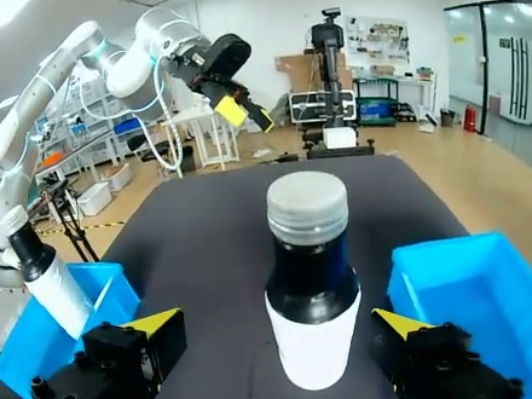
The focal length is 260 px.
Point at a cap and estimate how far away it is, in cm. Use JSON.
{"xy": [306, 201], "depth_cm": 11.4}
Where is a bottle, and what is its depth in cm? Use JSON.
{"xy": [314, 293], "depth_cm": 13.5}
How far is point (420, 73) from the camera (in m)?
3.49
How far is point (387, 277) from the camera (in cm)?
31.9
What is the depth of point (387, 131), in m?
3.26
